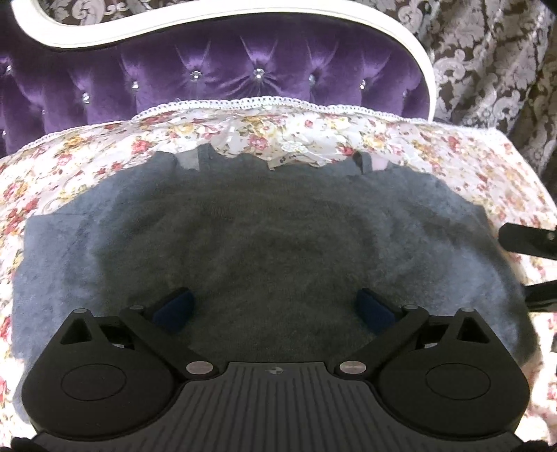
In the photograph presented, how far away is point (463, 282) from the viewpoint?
16.2 centimetres

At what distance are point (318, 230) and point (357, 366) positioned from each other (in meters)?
0.12

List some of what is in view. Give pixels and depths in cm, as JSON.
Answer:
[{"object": "floral cover", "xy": [470, 167], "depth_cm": 31.9}]

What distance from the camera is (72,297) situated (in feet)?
0.42

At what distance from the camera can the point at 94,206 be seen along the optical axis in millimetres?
180

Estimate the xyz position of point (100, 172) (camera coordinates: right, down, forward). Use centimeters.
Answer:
(-18.1, -6.2, 21.8)

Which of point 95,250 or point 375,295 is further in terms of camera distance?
point 95,250

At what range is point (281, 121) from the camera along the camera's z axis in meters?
0.29

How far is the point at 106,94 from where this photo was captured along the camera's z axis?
29.0cm

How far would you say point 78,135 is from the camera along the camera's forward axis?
0.25m

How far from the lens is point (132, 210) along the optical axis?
0.592 feet

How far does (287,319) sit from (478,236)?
0.20m

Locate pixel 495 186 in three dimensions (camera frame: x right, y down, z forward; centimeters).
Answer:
(35.0, -7.3, 29.8)

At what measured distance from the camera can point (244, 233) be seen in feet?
0.56

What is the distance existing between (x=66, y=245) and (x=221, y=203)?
131 millimetres

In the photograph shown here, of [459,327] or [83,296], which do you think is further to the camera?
[83,296]

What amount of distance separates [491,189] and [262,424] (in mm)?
425

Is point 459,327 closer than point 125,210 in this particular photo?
Yes
